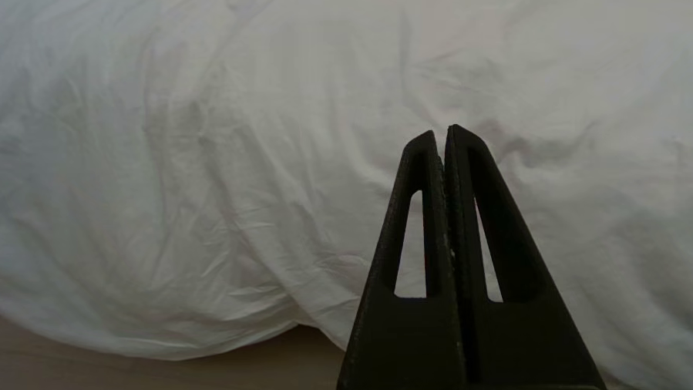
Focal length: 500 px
(1) What's the 3D distance point x=89, y=152 to point x=593, y=65 in cm?
Solution: ~54.4 cm
(2) Tell me the distance from the camera to point x=671, y=307. [cm]
Solution: Looks like 46.6 cm.
(3) Looking at this photo, is point x=593, y=65 farther from the camera than point x=136, y=153? (yes/no)
Solution: No.
(4) What is the depth value of point x=89, y=152 in cm?
Solution: It's 59.2 cm away.
(5) Tell me by how much point x=204, y=76 is farther from the camera than point x=630, y=282. [cm]
Solution: Approximately 7.1 cm.
(6) Looking at this photo, what's the depth of point x=552, y=155 in cm?
Solution: About 45.1 cm.
(7) Point x=136, y=153 to point x=630, y=282, how far in cm?
Solution: approx 52.7 cm
